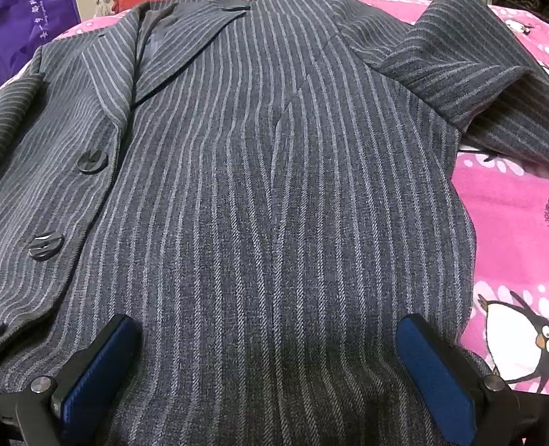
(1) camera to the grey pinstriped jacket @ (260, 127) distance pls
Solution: about 165 millimetres
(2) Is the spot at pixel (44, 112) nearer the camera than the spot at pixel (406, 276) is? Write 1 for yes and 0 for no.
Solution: 0
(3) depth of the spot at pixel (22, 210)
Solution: about 148 millimetres
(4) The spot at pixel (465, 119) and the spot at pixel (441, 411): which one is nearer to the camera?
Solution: the spot at pixel (441, 411)
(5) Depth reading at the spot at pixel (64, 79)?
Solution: about 241 millimetres
